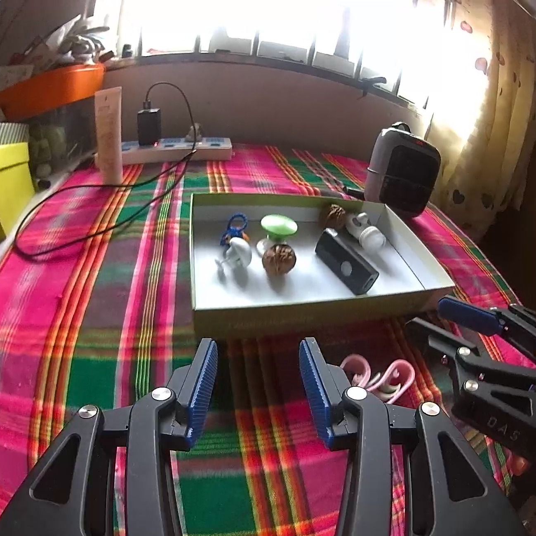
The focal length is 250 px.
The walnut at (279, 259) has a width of 1 inch.
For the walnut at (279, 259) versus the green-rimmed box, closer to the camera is the walnut.
